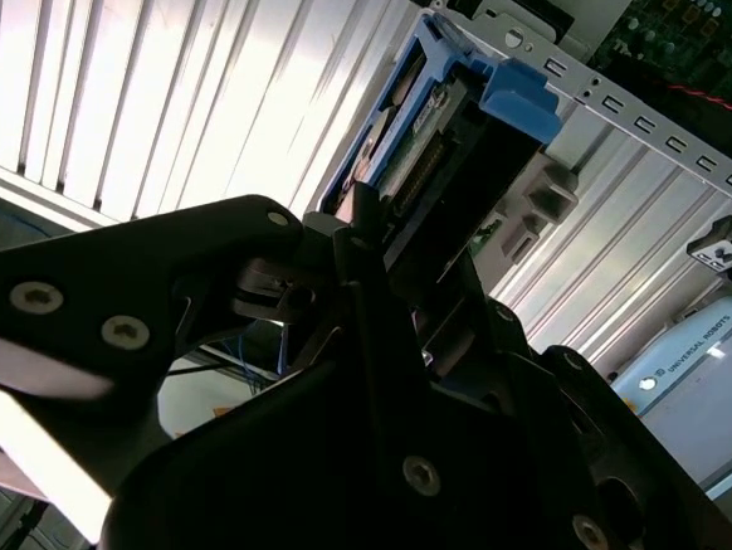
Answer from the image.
I want to know how far the surface at x=409, y=213 is from the camera.
=> About 0.130 m.
I'd like to know the distance between the surface at x=671, y=29 and the surface at x=697, y=453.
=> Straight line: 0.491 m.
From where the camera stands, is the surface at x=671, y=29 or the surface at x=88, y=49 closer?
=> The surface at x=671, y=29 is in front.
For this image, determine the depth of the surface at x=697, y=453.
=> Looks like 0.598 m.
How far away does the surface at x=589, y=205 sit from the point where this was shot?
=> I'd say 0.469 m.
Give me the range from the camera to the surface at x=96, y=431.
=> Maybe 0.067 m.
